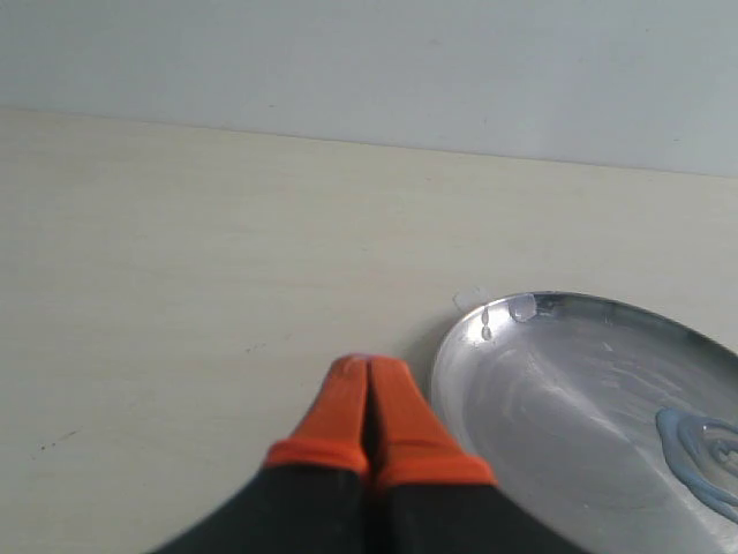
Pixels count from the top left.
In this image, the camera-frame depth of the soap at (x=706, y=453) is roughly 0.34 m.
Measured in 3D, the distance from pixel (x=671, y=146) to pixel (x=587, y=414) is 0.48 m.
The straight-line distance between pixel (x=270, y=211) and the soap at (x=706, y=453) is 0.37 m.
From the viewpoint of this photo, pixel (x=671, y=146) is 0.70 m away.
